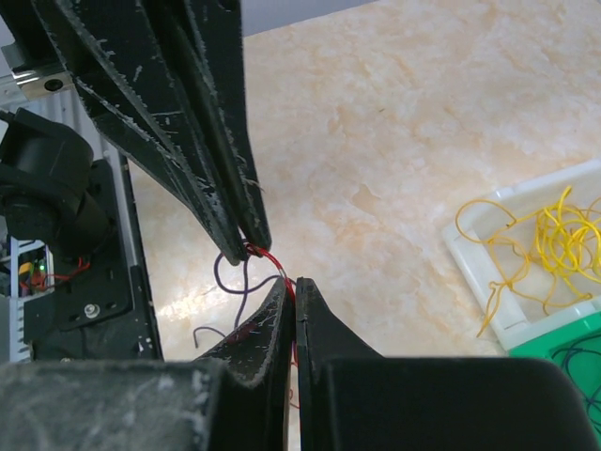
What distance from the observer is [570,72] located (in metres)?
0.520

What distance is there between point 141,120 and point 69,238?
0.989 ft

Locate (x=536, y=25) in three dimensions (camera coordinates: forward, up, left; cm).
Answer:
(56.9, 28.5, -33.7)

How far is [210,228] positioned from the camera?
0.136 m

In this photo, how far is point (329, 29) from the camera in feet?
1.940

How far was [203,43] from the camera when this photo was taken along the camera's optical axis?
0.110 m

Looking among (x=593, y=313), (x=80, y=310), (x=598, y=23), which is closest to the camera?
(x=593, y=313)

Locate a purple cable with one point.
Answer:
(246, 287)

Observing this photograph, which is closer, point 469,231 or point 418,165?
point 469,231

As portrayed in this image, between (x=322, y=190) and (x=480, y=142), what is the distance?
197mm

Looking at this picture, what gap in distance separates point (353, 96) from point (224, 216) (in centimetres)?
43.6

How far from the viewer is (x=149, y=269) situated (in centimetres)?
42.3

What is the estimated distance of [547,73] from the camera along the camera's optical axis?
1.710ft

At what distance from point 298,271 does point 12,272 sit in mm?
299

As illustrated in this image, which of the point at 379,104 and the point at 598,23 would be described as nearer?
the point at 379,104

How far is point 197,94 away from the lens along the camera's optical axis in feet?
0.380

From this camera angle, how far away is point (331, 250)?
419 millimetres

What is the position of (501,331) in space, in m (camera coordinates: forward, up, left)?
(0.335, -0.089, -0.169)
